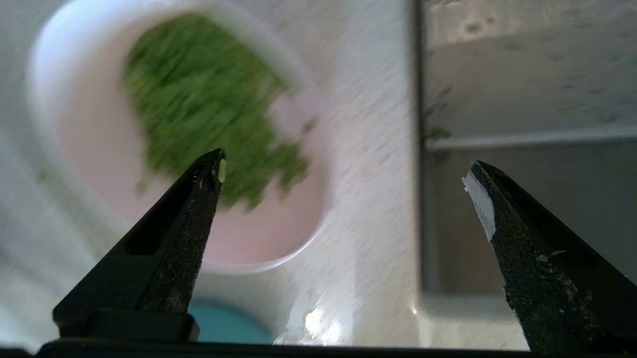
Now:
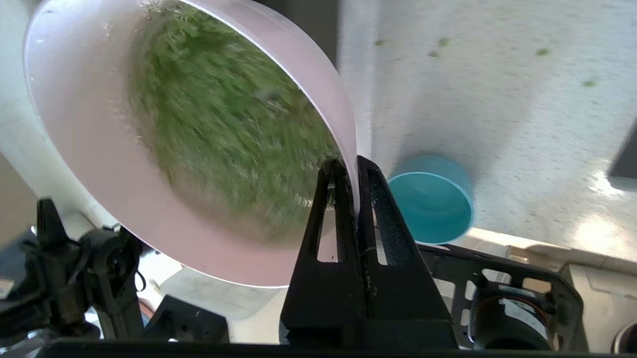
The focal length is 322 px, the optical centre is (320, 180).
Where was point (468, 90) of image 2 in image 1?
hidden
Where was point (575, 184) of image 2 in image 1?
[386, 317]
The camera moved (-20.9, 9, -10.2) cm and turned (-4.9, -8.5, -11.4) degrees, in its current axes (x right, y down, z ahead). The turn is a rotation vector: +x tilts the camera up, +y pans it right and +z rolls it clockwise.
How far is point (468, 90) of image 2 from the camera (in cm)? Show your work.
Same point in image 1: hidden, so can't triangulate
Estimated depth ≈ 33.9 cm
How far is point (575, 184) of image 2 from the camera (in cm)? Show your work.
Same point in image 1: (386, 317)
Lens distortion: small
Without the rotation = (386, 317) rotated by (4.9, 8.5, 11.4) degrees = (408, 305)
Disparity in x = 408 - 575 = -167 px
Pixels from centre = 408 - 320 = 88 px
Depth = (focal length × move right - pixels from centre × move ahead) / disparity = (322 × (-20.9) - 88 × (-10.2)) / (-167) = (-6729.8 - (-897.6)) / (-167) = -5832.2 / (-167) = 34.9 cm
